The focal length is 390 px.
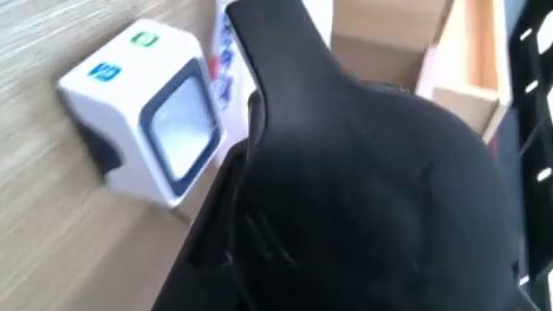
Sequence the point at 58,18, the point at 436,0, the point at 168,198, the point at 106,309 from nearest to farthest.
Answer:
the point at 58,18
the point at 168,198
the point at 106,309
the point at 436,0

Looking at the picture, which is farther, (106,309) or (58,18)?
(106,309)

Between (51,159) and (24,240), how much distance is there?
60 millimetres

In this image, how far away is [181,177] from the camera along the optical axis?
31.3 cm

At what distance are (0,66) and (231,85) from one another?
0.710 feet

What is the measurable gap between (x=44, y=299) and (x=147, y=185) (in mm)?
125

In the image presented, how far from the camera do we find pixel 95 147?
0.287 m

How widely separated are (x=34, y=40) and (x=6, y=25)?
0.019 meters

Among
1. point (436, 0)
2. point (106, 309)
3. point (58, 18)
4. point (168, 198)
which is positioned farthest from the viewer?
point (436, 0)

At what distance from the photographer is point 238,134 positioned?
430 millimetres

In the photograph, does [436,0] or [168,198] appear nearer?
[168,198]

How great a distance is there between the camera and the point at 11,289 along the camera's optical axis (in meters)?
0.270

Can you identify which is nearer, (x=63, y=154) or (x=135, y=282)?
(x=63, y=154)

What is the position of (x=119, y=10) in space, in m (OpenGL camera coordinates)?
(-0.117, 0.109, -0.294)

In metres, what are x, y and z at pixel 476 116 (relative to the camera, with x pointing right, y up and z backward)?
(0.470, 0.091, -0.901)

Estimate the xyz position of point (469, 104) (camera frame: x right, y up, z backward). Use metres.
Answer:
(0.448, 0.117, -0.891)

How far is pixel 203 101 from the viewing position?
32.5 cm

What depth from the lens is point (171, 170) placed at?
0.299 metres

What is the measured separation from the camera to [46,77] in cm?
25.1

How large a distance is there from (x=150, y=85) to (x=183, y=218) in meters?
0.270

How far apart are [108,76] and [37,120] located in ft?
0.176

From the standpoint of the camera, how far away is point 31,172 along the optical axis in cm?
26.0

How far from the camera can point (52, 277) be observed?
305 mm
